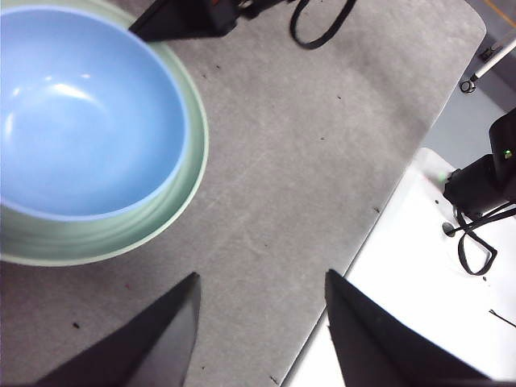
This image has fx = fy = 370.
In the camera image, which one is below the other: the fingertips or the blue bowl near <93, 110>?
the fingertips
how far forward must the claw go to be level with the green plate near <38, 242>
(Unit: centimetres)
approx. 10.3cm
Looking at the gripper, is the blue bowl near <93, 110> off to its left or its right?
left
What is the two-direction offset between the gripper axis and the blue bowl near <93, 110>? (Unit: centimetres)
12.8cm left / 3.3cm up
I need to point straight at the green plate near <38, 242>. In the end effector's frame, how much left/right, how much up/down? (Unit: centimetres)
14.4cm left / 3.9cm down
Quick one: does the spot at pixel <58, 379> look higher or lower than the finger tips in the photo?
lower
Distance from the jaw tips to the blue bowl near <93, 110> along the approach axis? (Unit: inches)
approx. 6.9in
